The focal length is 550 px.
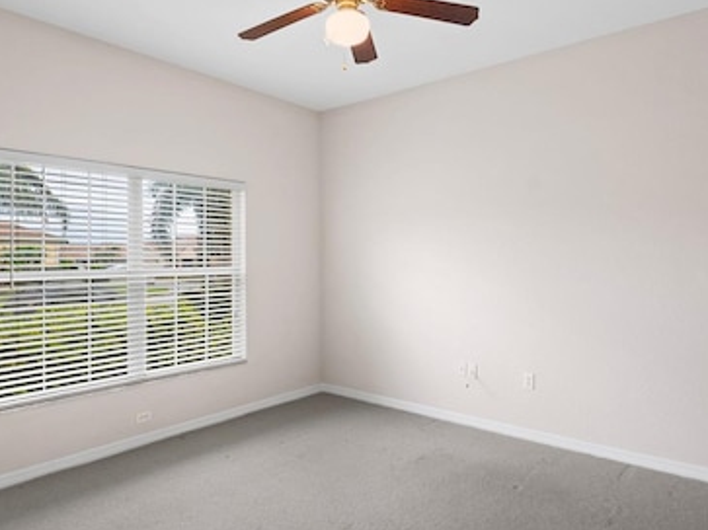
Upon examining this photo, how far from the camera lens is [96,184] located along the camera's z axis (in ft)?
11.6

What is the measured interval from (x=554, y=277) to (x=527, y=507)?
1551 mm

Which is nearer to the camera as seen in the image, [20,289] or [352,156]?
[20,289]

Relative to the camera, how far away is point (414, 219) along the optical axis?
459cm

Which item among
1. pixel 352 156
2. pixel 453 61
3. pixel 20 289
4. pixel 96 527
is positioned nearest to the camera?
pixel 96 527

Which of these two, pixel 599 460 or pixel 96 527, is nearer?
pixel 96 527

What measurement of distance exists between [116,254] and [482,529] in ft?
9.08

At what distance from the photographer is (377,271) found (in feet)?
15.9

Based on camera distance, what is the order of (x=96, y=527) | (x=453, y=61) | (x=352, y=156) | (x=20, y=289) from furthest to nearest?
(x=352, y=156) > (x=453, y=61) > (x=20, y=289) > (x=96, y=527)

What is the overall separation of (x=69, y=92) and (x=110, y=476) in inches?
92.4

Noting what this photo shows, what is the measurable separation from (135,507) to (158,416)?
3.47ft

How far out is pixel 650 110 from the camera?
340 cm

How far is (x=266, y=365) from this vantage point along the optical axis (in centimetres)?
469

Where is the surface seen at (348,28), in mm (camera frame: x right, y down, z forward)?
(-26, -1036, 2373)

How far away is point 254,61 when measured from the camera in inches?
153

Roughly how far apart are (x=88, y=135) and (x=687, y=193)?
3689mm

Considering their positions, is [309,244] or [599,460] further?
[309,244]

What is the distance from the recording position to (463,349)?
430 cm

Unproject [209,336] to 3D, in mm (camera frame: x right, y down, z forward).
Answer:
(-1129, 551, 4293)

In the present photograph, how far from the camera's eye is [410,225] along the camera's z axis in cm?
461

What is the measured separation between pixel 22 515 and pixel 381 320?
9.50 ft

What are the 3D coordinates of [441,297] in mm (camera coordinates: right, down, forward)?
(700, 252, 4429)

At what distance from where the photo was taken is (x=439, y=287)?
4.44 m
